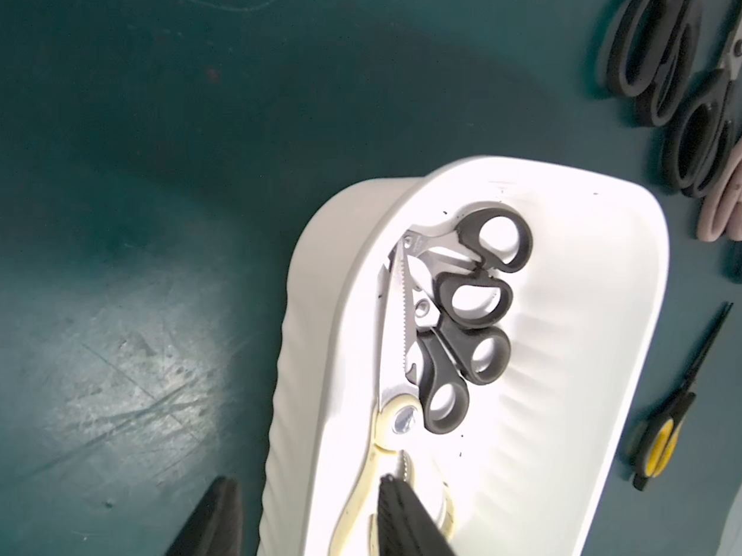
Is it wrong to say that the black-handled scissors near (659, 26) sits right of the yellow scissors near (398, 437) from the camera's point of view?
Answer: No
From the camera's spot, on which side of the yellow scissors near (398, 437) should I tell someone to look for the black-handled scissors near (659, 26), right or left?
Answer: Right
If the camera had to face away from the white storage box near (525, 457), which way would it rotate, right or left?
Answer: Left
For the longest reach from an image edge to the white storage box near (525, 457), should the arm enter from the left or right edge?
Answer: Left
